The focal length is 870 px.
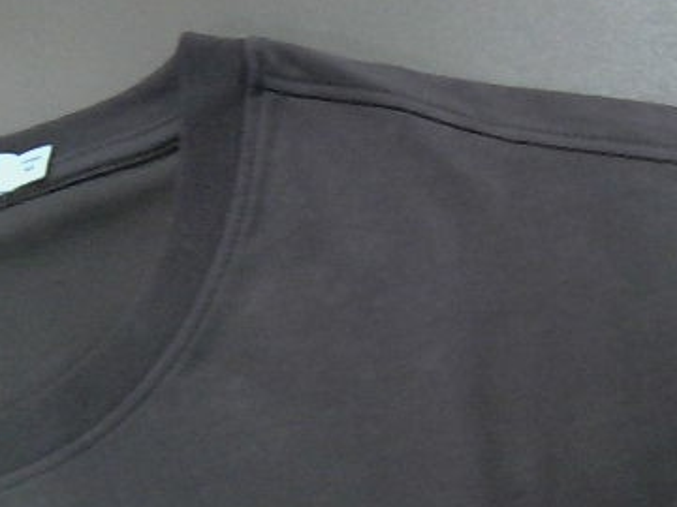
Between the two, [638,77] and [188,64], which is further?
[188,64]

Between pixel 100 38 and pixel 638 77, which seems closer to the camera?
pixel 638 77

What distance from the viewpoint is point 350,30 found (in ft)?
0.789

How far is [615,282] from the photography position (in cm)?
20.1

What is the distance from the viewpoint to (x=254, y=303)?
0.225 m

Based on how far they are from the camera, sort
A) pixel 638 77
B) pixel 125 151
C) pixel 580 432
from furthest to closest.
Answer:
pixel 125 151
pixel 638 77
pixel 580 432

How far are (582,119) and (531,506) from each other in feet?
0.313

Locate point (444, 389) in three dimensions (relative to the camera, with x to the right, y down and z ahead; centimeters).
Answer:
(2.5, 3.3, 20.5)

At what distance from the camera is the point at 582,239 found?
0.676ft

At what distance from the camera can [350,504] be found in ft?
0.664

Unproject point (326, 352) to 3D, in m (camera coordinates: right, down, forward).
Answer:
(-0.003, 0.025, 0.216)

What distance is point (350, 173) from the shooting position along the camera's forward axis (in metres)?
0.228

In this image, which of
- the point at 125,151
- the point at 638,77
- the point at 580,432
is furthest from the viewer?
the point at 125,151

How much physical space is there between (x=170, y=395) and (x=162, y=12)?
11.1 cm

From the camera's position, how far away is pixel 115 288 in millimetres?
238

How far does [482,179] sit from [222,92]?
7.7 centimetres

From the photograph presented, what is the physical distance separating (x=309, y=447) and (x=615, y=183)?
0.323ft

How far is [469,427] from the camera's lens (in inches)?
7.88

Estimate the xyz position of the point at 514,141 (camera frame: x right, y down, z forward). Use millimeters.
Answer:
(44, -28, 219)

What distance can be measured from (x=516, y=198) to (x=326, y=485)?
8.4cm

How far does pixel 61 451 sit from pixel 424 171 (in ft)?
0.387

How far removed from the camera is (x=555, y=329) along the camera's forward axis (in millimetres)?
201

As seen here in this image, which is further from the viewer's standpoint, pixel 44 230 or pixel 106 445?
pixel 44 230
